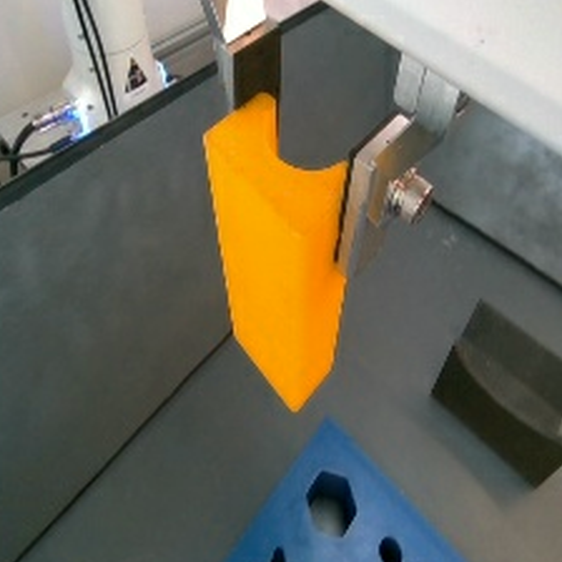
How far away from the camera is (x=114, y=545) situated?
362 millimetres

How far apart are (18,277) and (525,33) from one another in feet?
1.338

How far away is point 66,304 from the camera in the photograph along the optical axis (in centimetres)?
37.7

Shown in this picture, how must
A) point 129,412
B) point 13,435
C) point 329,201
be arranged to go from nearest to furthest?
point 329,201, point 13,435, point 129,412

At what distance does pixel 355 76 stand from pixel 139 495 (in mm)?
516

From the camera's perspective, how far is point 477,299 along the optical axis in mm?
519

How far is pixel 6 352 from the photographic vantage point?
34.9 cm

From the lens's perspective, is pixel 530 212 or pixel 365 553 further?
pixel 530 212

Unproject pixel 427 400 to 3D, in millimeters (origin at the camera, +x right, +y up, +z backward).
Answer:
(166, -101, -445)

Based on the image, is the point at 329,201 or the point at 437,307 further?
the point at 437,307

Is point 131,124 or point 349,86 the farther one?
point 349,86

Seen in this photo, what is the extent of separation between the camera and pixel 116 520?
0.373 m

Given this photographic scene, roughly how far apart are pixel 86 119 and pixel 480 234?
59.1cm

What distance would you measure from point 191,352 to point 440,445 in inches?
11.10

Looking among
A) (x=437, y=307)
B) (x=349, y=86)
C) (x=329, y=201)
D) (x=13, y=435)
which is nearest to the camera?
(x=329, y=201)

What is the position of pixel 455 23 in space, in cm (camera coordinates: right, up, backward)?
(3.1, 3.4, -6.9)

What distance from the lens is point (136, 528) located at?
1.215 feet

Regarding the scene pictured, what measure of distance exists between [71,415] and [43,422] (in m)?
0.024

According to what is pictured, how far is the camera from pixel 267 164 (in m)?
0.126

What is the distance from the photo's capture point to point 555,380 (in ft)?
1.422

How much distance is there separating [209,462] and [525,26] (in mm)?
398

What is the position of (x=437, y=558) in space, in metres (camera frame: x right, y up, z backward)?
(0.127, -0.169, -0.318)

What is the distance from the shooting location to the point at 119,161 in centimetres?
40.9
